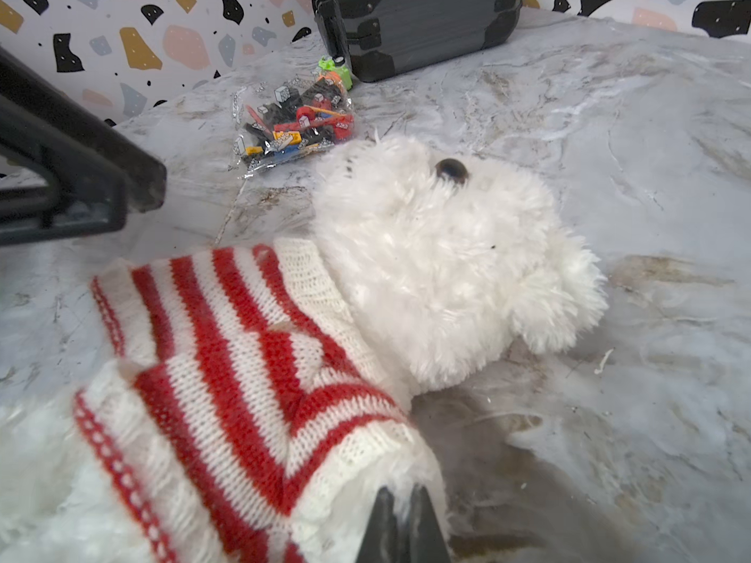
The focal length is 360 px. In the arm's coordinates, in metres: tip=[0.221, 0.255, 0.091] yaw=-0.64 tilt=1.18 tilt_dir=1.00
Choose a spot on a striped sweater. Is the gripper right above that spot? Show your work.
Striped sweater: at (248, 431)
Going straight down, the gripper lands at: (426, 552)
Error right in the picture: about -0.044 m
Error up in the picture: about 0.019 m
Picture right, in the arm's axes = (cos(yaw), sin(yaw)) = (cos(-0.64), sin(-0.64)) = (0.802, -0.597)
Picture up, in the arm's axes = (-sin(yaw), cos(yaw)) = (0.597, 0.802)
Move = error right * picture right + error up * picture up = -0.044 * (0.802, -0.597) + 0.019 * (0.597, 0.802) = (-0.024, 0.042) m
Target = tip + move = (0.221, 0.255) + (-0.024, 0.042) = (0.197, 0.297) m
Length of the move = sqrt((-0.024)^2 + 0.042^2) = 0.048 m
Lined up (within 0.02 m)? 0.048 >= 0.02, so no
